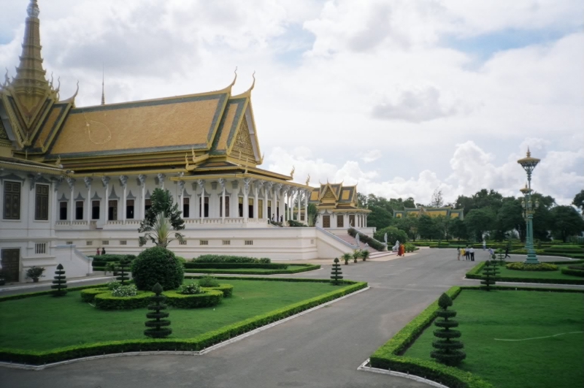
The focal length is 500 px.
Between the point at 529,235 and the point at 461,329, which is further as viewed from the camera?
the point at 529,235

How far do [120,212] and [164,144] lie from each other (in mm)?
6460

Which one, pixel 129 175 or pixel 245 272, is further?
pixel 129 175

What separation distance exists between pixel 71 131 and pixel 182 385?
4200 centimetres

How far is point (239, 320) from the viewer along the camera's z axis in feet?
41.5

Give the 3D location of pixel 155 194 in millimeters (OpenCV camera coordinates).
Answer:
(-6533, 0, 24000)

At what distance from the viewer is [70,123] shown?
4600 centimetres

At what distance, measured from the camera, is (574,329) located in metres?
11.3

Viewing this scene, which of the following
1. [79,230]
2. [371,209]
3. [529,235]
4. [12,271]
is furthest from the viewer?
[371,209]

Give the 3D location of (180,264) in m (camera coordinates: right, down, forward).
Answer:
(-3.83, 2.44, 17.31)

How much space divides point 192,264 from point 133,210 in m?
12.9

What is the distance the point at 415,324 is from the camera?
11477mm

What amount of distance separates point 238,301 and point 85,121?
117 ft

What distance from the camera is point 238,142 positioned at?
4122 cm

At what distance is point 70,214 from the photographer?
134 ft

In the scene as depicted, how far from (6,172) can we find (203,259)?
12.1 metres

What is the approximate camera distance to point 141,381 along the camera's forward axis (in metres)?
8.30

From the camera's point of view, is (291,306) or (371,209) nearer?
(291,306)

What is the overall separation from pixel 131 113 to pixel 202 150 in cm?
1054

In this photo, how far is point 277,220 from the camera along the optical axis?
41531 millimetres

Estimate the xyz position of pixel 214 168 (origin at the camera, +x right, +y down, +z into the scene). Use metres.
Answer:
(-5.51, -1.83, 35.97)

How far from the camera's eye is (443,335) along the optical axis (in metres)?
8.70

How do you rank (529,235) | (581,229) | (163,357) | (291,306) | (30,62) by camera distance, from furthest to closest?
(581,229)
(30,62)
(529,235)
(291,306)
(163,357)
